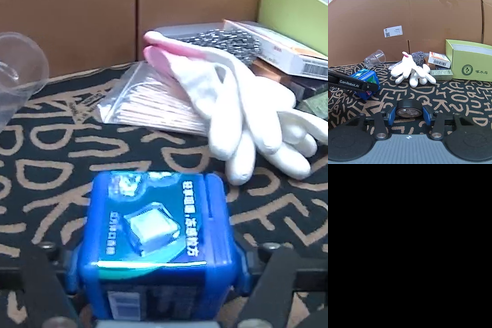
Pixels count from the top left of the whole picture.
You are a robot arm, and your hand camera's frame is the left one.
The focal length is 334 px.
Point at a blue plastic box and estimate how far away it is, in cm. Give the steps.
Location: (158, 240)
Opposite edges: (81, 244), (237, 248)
Size in the image = √((237 − 81)² + (248 − 244)²) = 156 px
Real size ≈ 5.5 cm
Depth = focal length × real size ÷ size in the image = 334 × 5.5 ÷ 156 = 11.8 cm
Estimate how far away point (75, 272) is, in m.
0.10
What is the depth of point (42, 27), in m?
0.29
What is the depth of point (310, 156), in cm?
24.2
